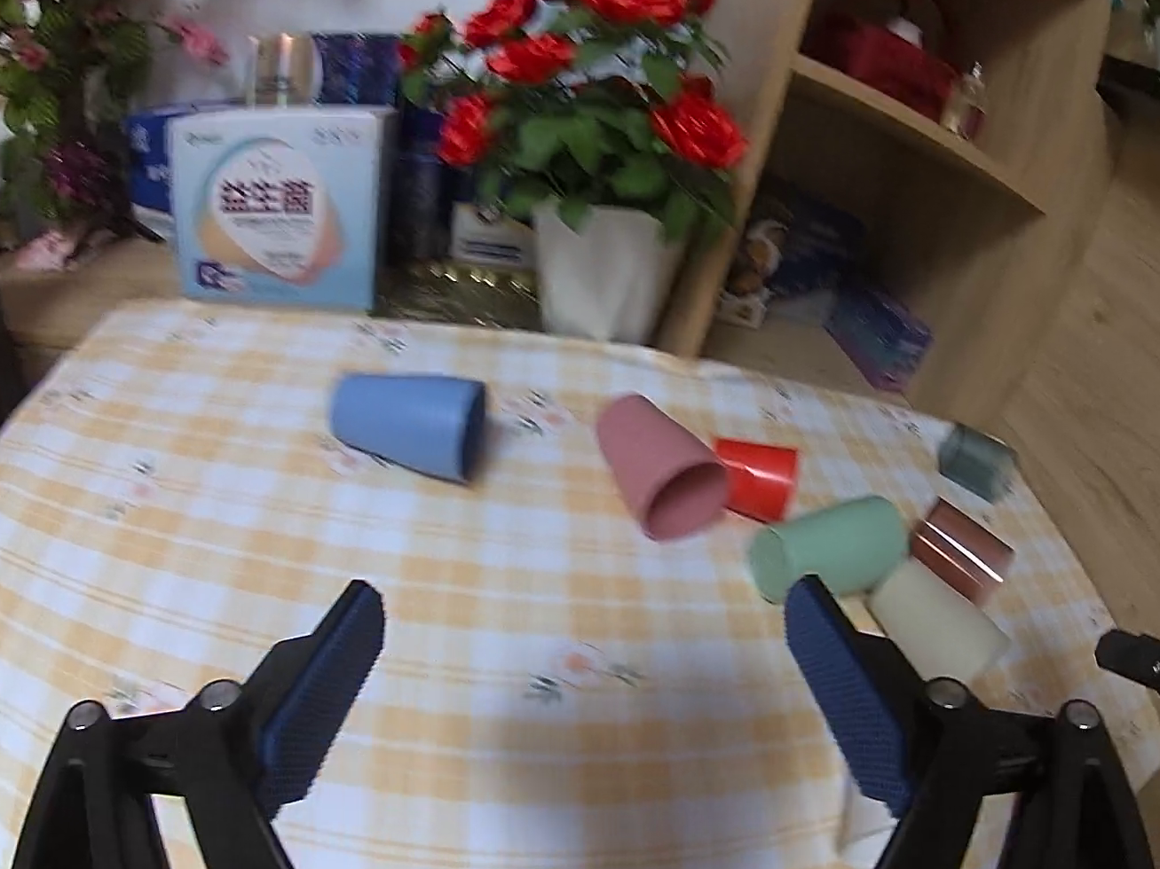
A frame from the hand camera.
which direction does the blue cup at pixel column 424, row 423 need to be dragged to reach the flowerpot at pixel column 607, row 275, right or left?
right
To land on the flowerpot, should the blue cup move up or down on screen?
up
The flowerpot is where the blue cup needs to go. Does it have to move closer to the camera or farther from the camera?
farther
